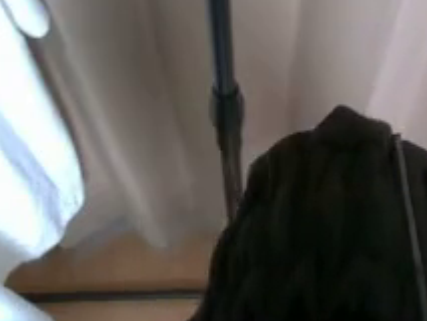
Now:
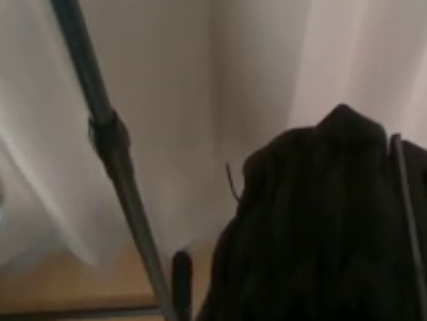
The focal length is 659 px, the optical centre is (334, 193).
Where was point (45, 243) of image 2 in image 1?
[117, 226]
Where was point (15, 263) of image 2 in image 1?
[87, 244]
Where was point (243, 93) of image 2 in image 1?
[325, 79]
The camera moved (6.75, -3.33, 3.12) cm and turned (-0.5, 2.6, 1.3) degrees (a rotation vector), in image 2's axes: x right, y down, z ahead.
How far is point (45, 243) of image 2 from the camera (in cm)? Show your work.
Same point in image 1: (117, 226)
Lens distortion: small
Without the rotation = (117, 226) rotated by (0.5, -2.6, -1.3) degrees = (84, 226)
Parallax in x = 84 − 45 = 39 px
Pixels from centre = 84 − 334 = -250 px
Depth = (focal length × move right − pixels from centre × move ahead) / parallax = (659 × 6.75 − (-250) × 3.12) / 39 = (4448.25 − (-780)) / 39 = 5228.25 / 39 = 134.1 cm
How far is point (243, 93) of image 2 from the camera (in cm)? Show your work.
Same point in image 1: (325, 79)
Lens distortion: small
Without the rotation = (325, 79) rotated by (0.5, -2.6, -1.3) degrees = (292, 73)
Parallax in x = 292 − 243 = 49 px
Pixels from centre = 292 − 334 = -42 px
Depth = (focal length × move right − pixels from centre × move ahead) / parallax = (659 × 6.75 − (-42) × 3.12) / 49 = (4448.25 − (-131.04)) / 49 = 4579.29 / 49 = 93.5 cm
